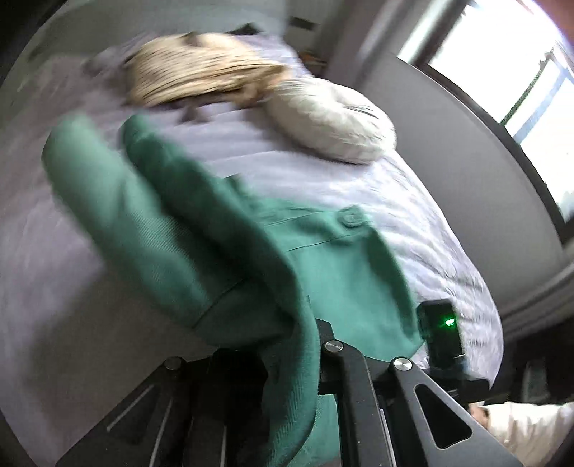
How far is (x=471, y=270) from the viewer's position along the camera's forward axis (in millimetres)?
429

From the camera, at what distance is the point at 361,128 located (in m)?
0.45

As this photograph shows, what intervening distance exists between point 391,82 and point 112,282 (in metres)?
1.45

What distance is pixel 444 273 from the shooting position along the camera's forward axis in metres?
0.41

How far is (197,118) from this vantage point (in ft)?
1.37

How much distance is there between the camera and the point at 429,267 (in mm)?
405

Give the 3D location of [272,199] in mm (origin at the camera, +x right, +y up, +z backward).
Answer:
(-27, 67, -337)

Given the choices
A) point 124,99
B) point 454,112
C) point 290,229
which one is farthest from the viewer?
point 454,112

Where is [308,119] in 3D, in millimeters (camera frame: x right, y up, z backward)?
(44, 280, -450)

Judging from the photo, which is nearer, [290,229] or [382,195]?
[290,229]

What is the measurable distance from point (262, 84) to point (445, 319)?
646 millimetres

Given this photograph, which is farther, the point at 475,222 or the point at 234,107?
the point at 475,222

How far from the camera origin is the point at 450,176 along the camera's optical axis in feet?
2.96

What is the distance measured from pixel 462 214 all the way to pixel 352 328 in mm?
1095

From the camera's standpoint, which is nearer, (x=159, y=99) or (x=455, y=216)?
(x=159, y=99)

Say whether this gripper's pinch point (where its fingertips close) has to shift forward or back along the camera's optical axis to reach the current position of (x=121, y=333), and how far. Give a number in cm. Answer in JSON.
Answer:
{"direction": "forward", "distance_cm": 5.4}

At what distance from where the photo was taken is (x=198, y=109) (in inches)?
16.84

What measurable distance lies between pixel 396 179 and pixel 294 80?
39.1 centimetres

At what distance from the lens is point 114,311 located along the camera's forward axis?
0.631ft

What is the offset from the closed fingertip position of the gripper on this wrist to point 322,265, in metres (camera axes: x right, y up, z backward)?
(0.045, 0.004, -0.169)

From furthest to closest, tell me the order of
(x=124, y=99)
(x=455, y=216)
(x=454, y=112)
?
(x=455, y=216)
(x=454, y=112)
(x=124, y=99)

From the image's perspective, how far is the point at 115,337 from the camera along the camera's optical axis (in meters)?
0.18

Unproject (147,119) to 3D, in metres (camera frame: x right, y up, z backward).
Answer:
(-0.319, 0.279, -0.367)

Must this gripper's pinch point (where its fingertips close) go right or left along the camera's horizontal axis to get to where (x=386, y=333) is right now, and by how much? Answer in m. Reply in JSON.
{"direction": "right", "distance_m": 0.137}

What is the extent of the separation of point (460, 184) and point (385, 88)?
685 mm

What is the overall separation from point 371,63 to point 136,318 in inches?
60.60

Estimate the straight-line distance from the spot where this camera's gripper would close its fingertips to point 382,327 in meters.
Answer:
0.21
